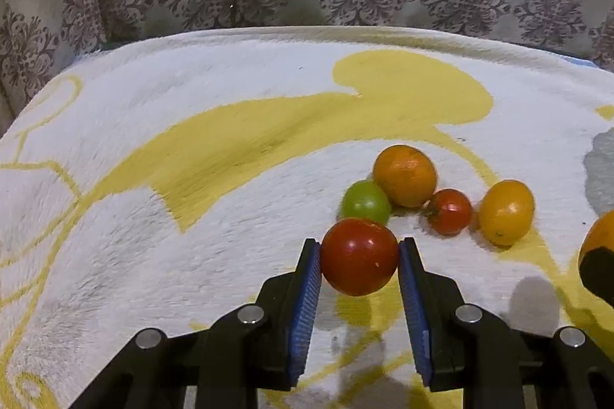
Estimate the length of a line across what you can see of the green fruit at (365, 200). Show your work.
Physical size ≈ 2.6 cm
Endpoints: (343, 197), (390, 205)
Size in the image = sqrt((390 - 343)^2 + (205 - 197)^2) = 48 px
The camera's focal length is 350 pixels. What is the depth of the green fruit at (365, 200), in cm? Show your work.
Depth = focal length * physical size / size in the image = 350 * 2.6 / 48 = 19.0 cm
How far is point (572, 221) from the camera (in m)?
0.214
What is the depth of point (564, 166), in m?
0.254
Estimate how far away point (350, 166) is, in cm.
22.9
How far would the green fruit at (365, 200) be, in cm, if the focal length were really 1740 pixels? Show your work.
Depth = focal length * physical size / size in the image = 1740 * 2.6 / 48 = 94.2 cm
